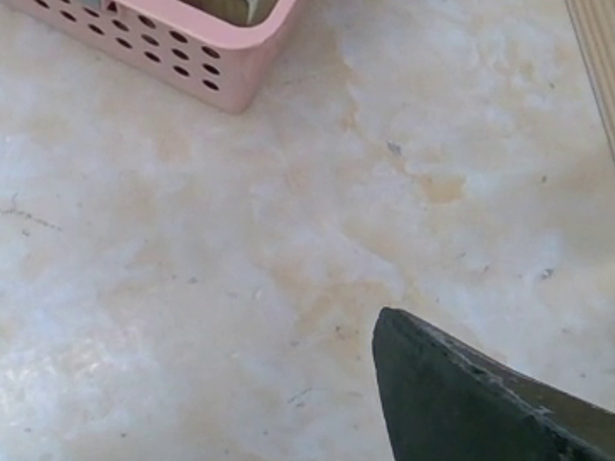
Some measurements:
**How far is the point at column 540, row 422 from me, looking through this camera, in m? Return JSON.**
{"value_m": 0.098}

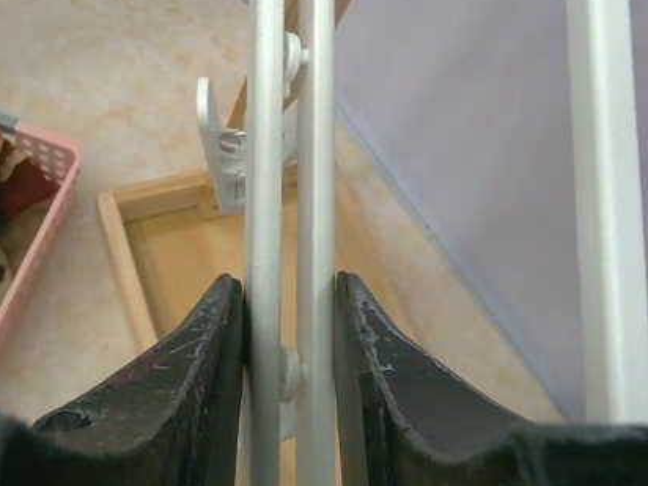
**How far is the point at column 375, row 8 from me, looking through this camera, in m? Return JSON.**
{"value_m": 0.696}

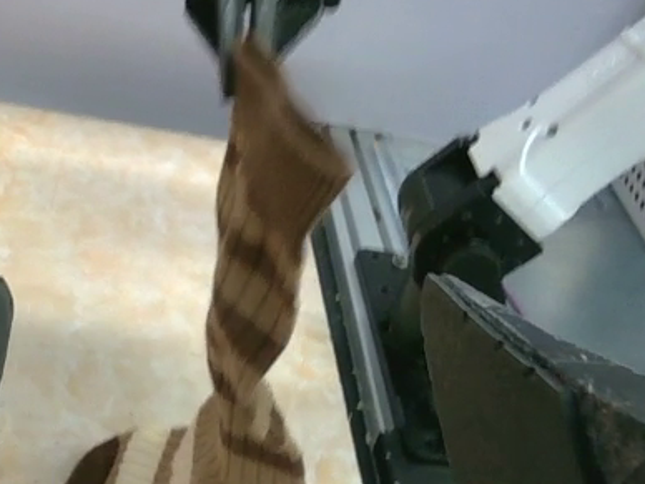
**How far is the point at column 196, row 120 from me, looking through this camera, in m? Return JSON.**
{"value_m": 0.764}

